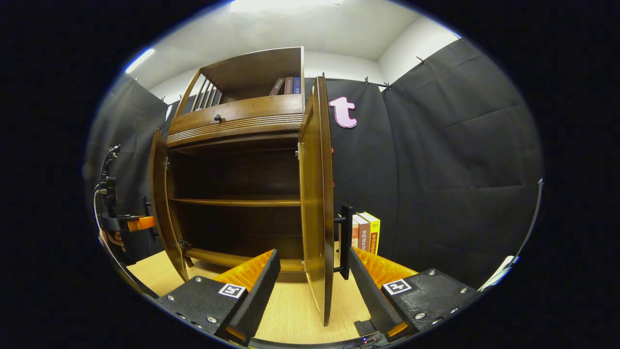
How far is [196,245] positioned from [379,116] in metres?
1.56

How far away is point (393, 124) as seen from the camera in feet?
3.40

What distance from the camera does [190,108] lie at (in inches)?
33.24

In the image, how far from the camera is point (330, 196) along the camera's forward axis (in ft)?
0.53

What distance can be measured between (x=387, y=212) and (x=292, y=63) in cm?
125.9

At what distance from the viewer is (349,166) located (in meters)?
1.01

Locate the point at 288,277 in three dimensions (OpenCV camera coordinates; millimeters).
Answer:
(-95, 469, 521)

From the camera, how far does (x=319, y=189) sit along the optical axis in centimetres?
18.1

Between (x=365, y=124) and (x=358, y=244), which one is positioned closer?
(x=358, y=244)

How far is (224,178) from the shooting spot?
0.80 m

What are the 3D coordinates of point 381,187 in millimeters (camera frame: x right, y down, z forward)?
(493, 71, 1010)

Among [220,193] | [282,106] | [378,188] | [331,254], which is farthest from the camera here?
[378,188]

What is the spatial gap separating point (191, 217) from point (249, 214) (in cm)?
34.6

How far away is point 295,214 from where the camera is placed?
0.82 meters

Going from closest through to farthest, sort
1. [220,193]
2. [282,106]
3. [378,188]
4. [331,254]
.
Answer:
[331,254], [282,106], [220,193], [378,188]

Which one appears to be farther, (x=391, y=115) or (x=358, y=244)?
(x=391, y=115)

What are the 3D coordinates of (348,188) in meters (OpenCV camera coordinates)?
(0.249, 0.074, 1.003)

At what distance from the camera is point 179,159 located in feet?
1.74

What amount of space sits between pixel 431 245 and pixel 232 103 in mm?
1335

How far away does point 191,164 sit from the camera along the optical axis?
632mm

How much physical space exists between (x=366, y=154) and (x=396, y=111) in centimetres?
50.9

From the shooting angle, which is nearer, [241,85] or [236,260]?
[236,260]

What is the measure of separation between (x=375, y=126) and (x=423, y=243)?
3.325ft
